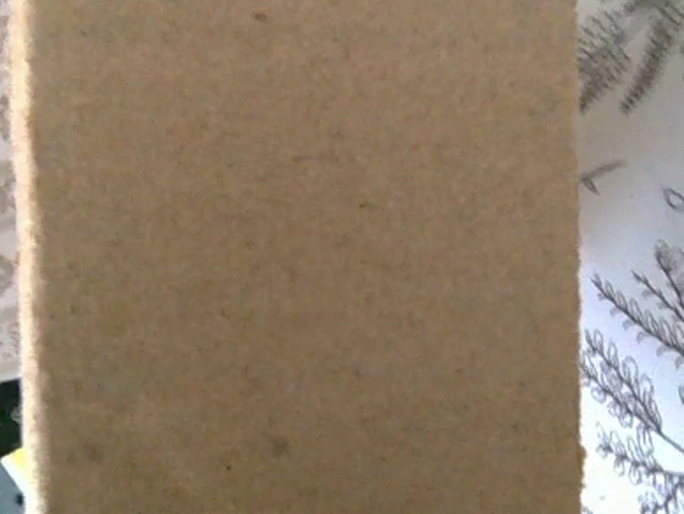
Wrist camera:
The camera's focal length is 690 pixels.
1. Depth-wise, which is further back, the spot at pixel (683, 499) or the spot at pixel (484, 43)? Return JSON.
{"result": "spot at pixel (683, 499)"}
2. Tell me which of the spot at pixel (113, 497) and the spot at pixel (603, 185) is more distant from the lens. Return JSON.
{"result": "spot at pixel (603, 185)"}
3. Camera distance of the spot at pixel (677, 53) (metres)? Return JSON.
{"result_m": 0.084}
